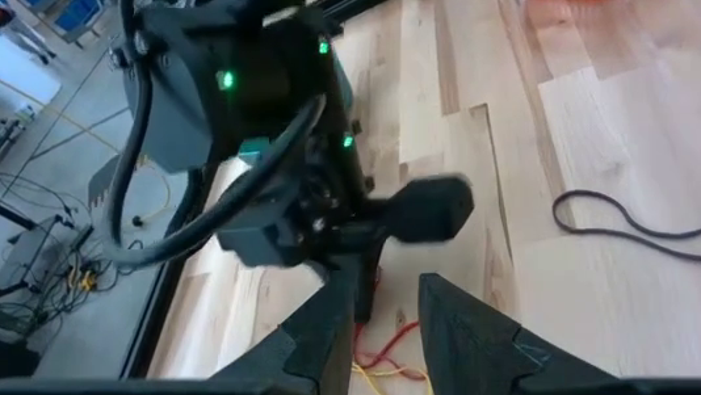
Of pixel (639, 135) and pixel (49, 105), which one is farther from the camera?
Pixel (49, 105)
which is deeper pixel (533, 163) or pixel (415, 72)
Pixel (415, 72)
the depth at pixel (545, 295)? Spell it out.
Two hundred sixty-six millimetres
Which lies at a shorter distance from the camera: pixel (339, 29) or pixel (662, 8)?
Pixel (339, 29)
